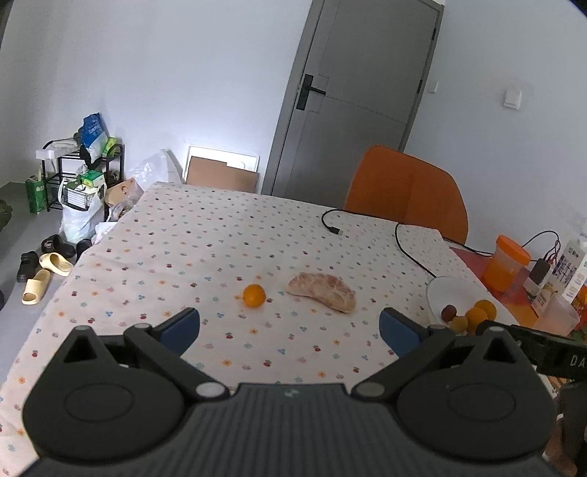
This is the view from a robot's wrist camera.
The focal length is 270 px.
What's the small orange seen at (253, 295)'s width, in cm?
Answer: 2.6cm.
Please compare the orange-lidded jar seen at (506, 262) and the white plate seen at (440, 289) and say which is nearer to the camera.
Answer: The white plate.
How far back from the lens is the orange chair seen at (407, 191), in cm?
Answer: 84.2cm.
